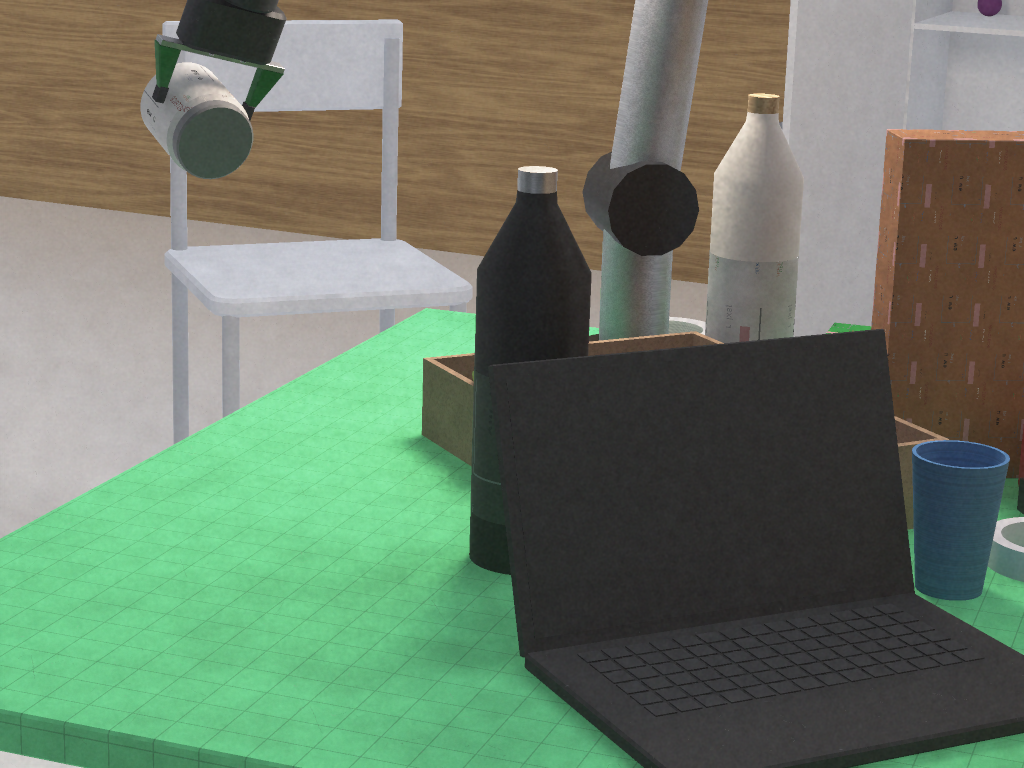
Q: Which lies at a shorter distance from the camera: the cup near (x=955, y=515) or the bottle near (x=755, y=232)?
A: The cup.
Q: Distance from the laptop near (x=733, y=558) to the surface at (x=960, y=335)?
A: 45 cm.
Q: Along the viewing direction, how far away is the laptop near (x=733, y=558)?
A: 154 cm.
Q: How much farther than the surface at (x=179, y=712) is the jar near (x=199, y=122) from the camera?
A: 62 cm.
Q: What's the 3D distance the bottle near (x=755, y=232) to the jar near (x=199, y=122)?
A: 54 cm.
